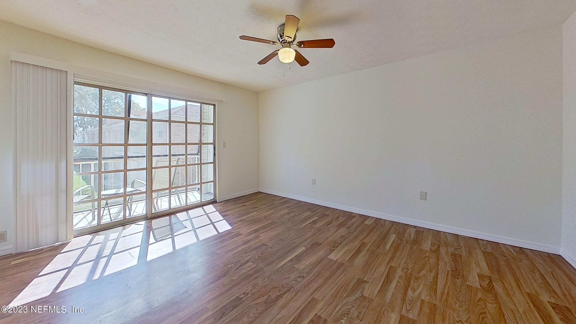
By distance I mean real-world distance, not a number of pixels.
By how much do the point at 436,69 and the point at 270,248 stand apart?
10.8ft

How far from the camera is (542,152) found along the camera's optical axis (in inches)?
87.7

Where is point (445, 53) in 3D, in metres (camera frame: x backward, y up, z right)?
(-2.69, 1.48, 2.16)

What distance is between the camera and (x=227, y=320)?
4.54 ft

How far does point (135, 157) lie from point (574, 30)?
18.2 ft

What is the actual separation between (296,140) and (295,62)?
165 centimetres

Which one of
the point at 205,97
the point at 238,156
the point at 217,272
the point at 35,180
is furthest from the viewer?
the point at 238,156

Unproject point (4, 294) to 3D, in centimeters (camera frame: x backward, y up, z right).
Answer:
(-160, -107, -230)

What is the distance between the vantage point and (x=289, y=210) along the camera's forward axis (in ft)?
12.1

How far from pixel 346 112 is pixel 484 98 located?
1.80 m

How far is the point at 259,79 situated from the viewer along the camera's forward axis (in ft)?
12.7

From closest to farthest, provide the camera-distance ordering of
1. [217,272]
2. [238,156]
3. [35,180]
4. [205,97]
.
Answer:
[217,272], [35,180], [205,97], [238,156]

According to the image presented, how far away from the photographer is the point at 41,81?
2.29 metres

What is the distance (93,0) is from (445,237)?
4.66 metres

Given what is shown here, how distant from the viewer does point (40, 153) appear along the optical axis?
2311mm

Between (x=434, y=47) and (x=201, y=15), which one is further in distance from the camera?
(x=434, y=47)

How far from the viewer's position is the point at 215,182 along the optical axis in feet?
13.8

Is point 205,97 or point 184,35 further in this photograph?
point 205,97

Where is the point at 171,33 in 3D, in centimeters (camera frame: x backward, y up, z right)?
(-228, 149, -136)

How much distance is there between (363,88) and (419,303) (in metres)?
3.03

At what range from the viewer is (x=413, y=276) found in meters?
1.85

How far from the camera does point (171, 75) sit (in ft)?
11.0

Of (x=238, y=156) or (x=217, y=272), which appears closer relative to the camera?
(x=217, y=272)
